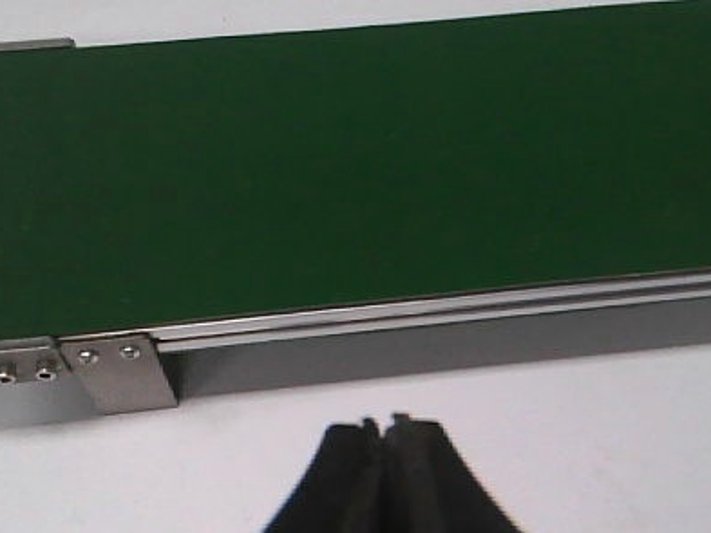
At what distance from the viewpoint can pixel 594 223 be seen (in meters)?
0.36

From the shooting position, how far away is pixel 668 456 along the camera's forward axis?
38.5 cm

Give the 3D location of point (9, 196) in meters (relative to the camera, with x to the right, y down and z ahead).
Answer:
(-0.143, -0.029, 0.375)

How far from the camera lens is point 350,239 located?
14.25 inches

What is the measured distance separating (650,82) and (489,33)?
78 millimetres

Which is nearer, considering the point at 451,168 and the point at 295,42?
the point at 451,168

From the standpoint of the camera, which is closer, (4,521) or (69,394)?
(4,521)

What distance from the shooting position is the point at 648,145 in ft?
1.26

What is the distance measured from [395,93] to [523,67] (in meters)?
0.06

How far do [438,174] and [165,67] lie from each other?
5.38 inches

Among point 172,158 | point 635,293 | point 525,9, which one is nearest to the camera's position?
point 635,293

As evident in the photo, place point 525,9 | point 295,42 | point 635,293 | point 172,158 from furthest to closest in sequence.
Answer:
point 525,9
point 295,42
point 172,158
point 635,293

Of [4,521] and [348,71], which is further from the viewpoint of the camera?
[348,71]

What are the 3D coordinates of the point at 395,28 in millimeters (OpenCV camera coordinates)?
(19, -113, 423)

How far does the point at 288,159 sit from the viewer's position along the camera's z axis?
0.38 metres

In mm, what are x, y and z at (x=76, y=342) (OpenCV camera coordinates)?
(-106, 29, 342)

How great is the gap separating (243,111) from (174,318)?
0.349ft

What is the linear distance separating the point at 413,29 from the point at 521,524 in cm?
23.1

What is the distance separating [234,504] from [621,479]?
16.6cm

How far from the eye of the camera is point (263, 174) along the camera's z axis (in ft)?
1.25

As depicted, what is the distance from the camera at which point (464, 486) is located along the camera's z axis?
0.10m

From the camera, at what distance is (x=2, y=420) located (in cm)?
39.8

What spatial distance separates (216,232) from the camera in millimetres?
365
